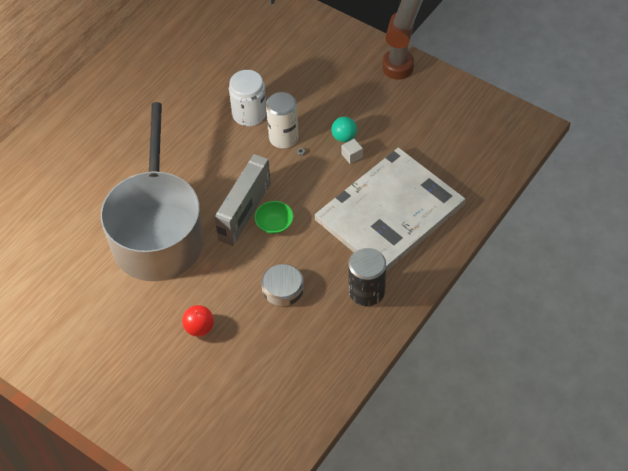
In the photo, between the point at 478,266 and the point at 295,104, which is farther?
the point at 478,266

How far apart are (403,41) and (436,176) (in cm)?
32.2

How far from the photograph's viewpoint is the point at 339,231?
2.376 m

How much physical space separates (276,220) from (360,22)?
2.019 ft

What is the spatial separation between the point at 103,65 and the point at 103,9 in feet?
0.428

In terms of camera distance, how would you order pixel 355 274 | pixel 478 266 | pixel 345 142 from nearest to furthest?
pixel 355 274 < pixel 345 142 < pixel 478 266

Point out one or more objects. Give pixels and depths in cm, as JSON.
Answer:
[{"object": "ball", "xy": [344, 129], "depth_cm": 249.4}, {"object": "box", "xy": [242, 199], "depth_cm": 234.5}]

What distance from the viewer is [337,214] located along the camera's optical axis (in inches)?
94.50

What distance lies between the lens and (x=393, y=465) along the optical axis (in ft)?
10.093

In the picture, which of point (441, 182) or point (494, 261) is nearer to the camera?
point (441, 182)

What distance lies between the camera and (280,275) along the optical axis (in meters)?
2.304

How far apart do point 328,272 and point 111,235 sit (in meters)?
0.462

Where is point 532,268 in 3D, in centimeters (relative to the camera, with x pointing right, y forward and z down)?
(65.7, 341.9, 9.8)

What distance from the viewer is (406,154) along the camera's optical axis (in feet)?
8.159

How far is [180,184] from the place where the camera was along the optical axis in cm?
236.0

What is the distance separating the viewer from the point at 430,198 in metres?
2.417

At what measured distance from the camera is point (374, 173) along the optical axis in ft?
8.067

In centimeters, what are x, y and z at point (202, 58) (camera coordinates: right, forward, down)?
(-26.5, 269.2, -41.9)
